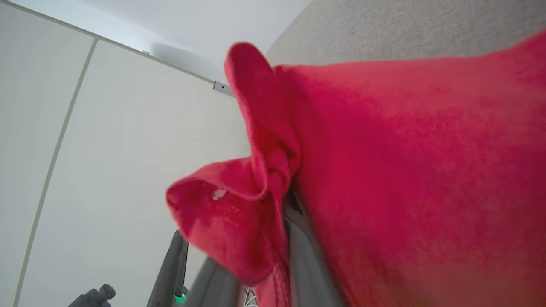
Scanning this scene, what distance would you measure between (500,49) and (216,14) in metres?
0.860

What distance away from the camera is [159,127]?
2.734ft

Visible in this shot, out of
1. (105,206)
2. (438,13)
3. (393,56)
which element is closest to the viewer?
(438,13)

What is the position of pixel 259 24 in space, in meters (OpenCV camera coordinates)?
(-0.047, -0.531, 0.754)

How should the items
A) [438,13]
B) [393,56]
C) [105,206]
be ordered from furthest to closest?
[105,206] → [393,56] → [438,13]

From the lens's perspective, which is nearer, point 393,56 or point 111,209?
point 393,56

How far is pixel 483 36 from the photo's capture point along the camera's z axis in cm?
9.9

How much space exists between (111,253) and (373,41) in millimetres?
1039

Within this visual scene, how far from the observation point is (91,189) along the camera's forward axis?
2.538 ft

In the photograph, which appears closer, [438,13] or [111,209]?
[438,13]

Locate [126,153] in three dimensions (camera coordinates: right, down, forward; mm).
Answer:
(-563, -67, 800)

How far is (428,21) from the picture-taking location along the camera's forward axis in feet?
0.417

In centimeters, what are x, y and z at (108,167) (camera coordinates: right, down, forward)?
(-61.7, -1.2, 78.1)

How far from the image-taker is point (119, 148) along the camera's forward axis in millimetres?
788

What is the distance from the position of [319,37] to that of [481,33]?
202 millimetres

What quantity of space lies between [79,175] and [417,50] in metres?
1.019

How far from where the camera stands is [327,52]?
0.240 meters

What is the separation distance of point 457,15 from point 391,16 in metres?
0.057

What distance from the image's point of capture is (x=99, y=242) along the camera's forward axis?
798 millimetres

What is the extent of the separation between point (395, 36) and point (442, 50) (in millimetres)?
44

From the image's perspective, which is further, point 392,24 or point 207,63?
point 207,63

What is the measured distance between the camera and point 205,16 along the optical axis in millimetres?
742

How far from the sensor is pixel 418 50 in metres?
0.131
